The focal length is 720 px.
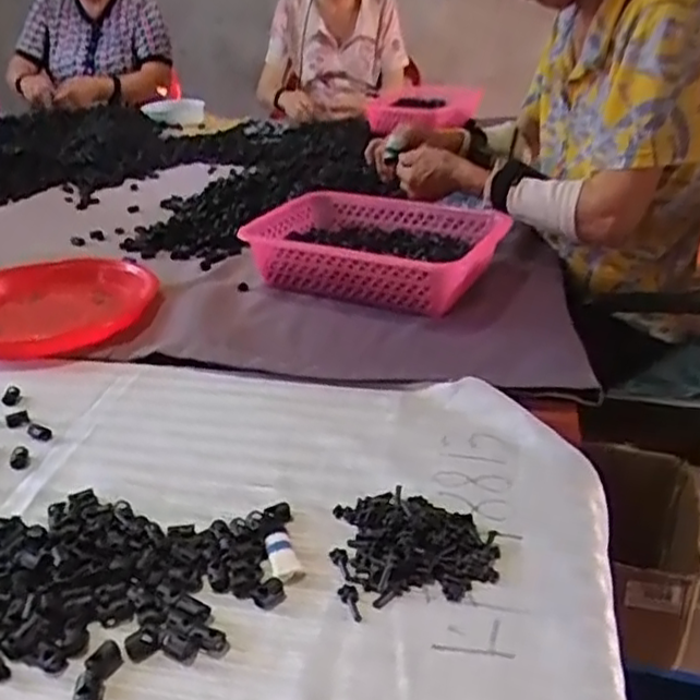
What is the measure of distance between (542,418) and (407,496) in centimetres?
13.7

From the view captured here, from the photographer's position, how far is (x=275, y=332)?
0.760m

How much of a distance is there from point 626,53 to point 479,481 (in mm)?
335

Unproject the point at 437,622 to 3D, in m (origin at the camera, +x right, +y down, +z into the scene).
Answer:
(0.053, 0.165, 0.438)

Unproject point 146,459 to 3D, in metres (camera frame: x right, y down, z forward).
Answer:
(-0.168, 0.090, 0.596)

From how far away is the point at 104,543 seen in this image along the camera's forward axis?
488 mm

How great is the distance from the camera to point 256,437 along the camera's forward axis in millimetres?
617

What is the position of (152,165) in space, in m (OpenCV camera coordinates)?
(-0.350, -0.327, 1.277)

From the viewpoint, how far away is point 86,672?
40.9cm

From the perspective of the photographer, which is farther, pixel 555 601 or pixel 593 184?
pixel 593 184

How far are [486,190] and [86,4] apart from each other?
4.234 feet

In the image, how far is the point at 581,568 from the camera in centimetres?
46.7

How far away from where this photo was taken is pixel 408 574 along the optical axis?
0.466 m

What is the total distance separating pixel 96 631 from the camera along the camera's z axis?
44.2cm

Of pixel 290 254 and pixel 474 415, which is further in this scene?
pixel 290 254

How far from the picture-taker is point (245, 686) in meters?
0.408

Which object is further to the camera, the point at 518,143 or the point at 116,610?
the point at 518,143

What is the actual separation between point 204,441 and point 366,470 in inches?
5.83

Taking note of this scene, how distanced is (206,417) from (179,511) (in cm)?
12.3

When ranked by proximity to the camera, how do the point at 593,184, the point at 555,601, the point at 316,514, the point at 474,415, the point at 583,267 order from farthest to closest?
the point at 583,267 > the point at 593,184 > the point at 474,415 > the point at 316,514 > the point at 555,601

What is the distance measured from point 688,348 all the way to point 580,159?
25.7 centimetres

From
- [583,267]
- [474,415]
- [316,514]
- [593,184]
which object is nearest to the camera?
[316,514]

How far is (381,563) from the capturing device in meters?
0.472
